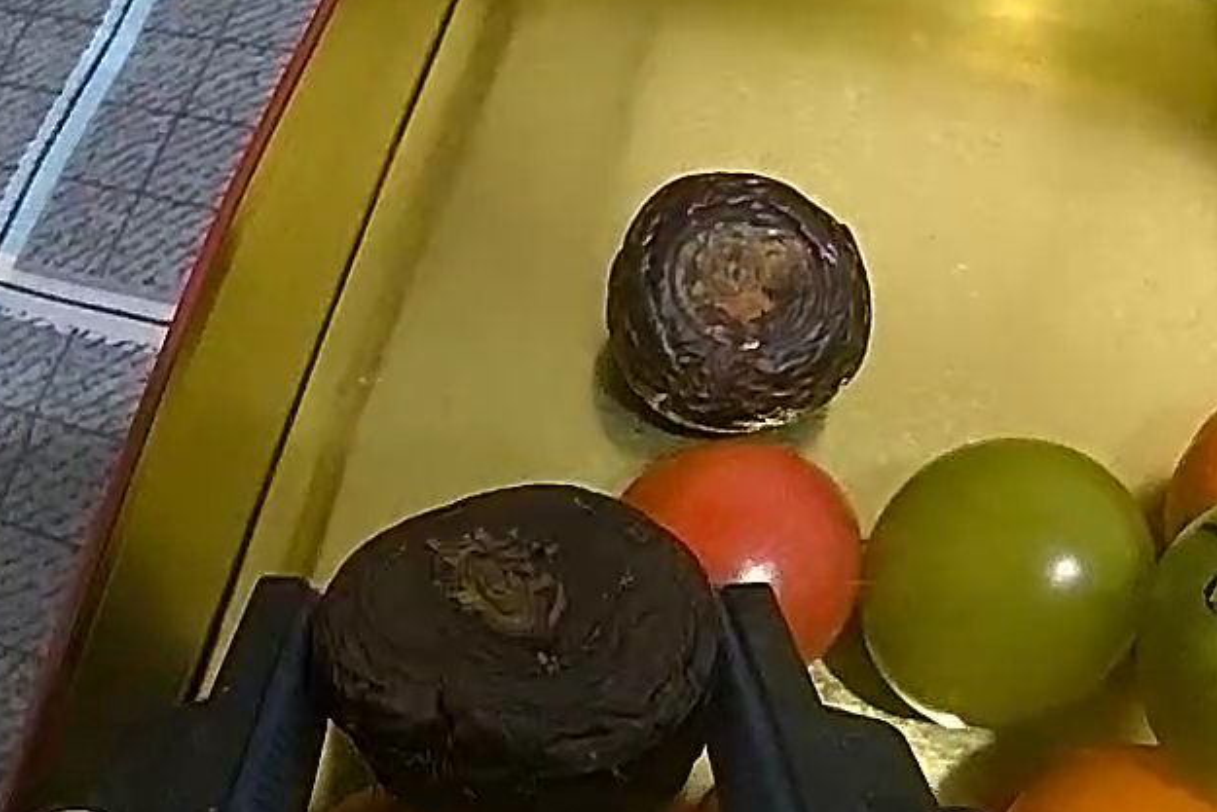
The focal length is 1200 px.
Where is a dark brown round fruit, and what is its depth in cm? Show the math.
Position in the image: (518, 655)
Endpoints: (327, 698), (715, 639)
Apparent span = sqrt((715 - 327)^2 + (698 - 639)^2) = 392 px
Real span: about 3.4 cm
Depth = focal length * real span / apparent span = 1200 * 3.4 / 392 = 10.4 cm
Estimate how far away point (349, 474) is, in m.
0.163
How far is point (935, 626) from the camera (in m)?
0.125
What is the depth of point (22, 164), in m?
0.191
